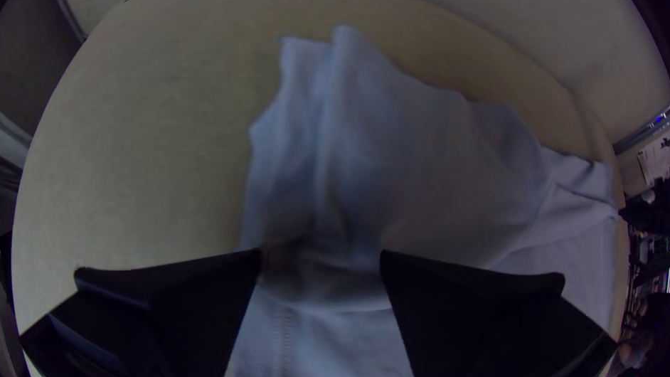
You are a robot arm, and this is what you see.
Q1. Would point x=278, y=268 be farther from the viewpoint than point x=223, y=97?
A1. no

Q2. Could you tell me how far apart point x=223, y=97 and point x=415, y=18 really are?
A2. My estimate is 0.221 m.

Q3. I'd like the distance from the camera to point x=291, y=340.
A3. About 0.108 m from the camera.

